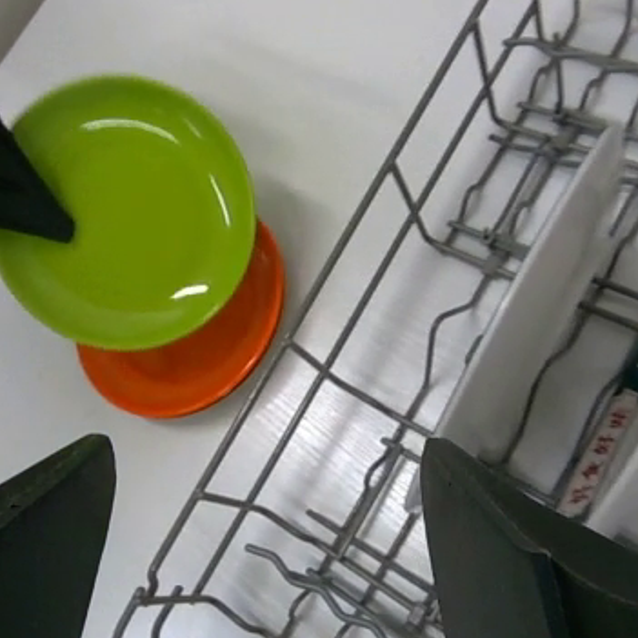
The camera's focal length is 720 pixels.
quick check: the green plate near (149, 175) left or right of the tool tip The lateral correction needed for the green plate near (149, 175) is to the left.
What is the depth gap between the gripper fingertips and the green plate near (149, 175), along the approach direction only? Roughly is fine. For the fingertips to be even with the green plate near (149, 175), the arm must advance 0.26 metres.
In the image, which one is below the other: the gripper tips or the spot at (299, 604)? In the image, the spot at (299, 604) is below the gripper tips.
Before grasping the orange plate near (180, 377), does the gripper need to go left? Yes.
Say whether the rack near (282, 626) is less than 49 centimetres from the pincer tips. Yes.
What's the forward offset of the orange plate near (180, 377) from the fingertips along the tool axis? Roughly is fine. Along the gripper's pointing direction, the orange plate near (180, 377) lies ahead of the fingertips by 0.20 metres.
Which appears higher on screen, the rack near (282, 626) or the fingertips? The fingertips are higher in the photo.
